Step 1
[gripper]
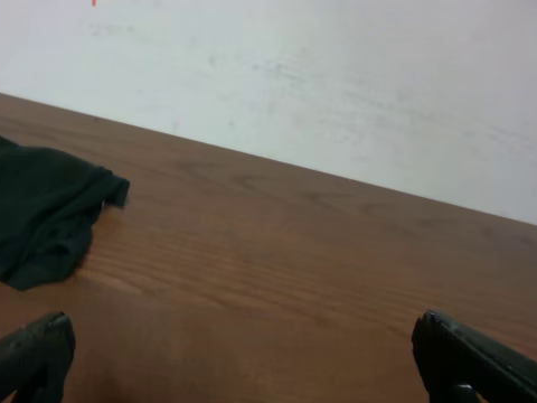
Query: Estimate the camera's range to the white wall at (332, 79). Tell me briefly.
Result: Approximately 57.4 cm.
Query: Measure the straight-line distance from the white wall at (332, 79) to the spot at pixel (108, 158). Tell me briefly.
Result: ~35.6 cm
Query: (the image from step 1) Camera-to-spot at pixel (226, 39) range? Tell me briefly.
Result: Somewhere near 53.1 cm.
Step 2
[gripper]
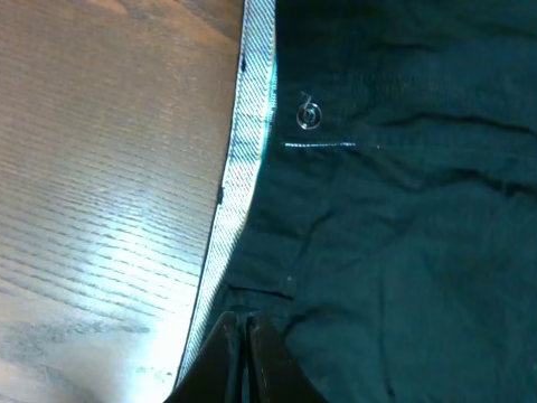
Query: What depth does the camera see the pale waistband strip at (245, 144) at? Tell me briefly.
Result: 21.8 cm.
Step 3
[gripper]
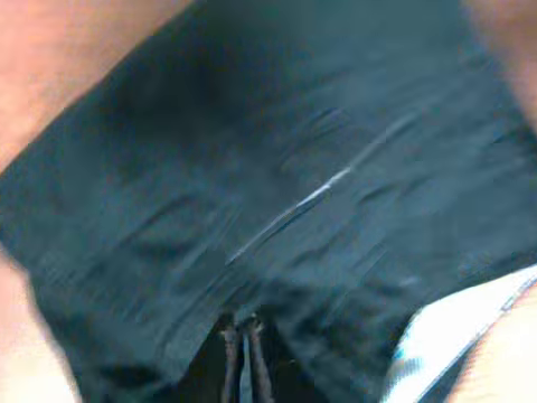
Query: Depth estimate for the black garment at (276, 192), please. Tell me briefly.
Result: Estimated at 21.3 cm.
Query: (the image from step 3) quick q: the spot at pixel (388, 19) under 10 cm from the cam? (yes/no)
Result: no
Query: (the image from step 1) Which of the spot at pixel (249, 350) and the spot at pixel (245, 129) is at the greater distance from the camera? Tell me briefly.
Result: The farther one is the spot at pixel (245, 129).
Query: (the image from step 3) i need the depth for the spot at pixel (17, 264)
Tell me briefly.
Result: That's 19.2 cm.
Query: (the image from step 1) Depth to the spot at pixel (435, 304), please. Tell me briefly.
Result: Somewhere near 42.3 cm.
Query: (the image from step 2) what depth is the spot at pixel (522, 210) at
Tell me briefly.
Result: Its depth is about 25.0 cm.
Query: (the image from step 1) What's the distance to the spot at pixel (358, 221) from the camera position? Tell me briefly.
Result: I'd say 53.5 cm.
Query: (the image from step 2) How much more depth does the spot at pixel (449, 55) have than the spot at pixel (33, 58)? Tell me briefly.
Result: 3.4 cm farther.
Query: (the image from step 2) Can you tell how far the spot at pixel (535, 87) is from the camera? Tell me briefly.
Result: I'd say 23.6 cm.
